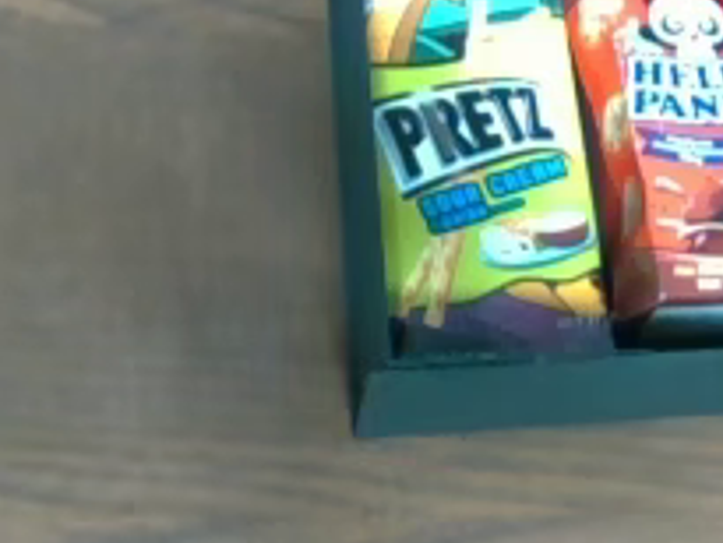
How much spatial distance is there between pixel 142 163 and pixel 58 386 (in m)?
0.084

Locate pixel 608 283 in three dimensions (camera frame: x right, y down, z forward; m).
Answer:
(0.084, 0.004, 0.380)

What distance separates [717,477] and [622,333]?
63mm

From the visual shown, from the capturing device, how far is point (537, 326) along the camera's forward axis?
1.200 feet

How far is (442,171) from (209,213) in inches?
3.38

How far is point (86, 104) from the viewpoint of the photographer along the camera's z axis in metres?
0.426

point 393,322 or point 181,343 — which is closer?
point 393,322

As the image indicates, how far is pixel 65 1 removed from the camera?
1.444ft

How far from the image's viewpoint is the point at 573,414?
373 mm

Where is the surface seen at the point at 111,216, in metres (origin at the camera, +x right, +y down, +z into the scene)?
(-0.086, -0.019, 0.410)

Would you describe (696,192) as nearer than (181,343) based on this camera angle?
Yes

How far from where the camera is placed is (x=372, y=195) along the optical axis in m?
0.339

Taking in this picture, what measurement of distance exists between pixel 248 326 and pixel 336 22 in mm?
110

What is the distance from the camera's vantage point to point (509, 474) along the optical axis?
0.384m

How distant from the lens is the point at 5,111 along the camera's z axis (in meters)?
0.423

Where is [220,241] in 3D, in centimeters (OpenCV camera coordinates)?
(-4.8, -1.1, 40.9)

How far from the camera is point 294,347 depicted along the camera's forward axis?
0.396 meters

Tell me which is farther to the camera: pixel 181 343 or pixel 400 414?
pixel 181 343

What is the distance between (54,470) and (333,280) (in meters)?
0.110

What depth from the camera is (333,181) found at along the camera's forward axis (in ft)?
1.376

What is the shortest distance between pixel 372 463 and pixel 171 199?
4.63 inches
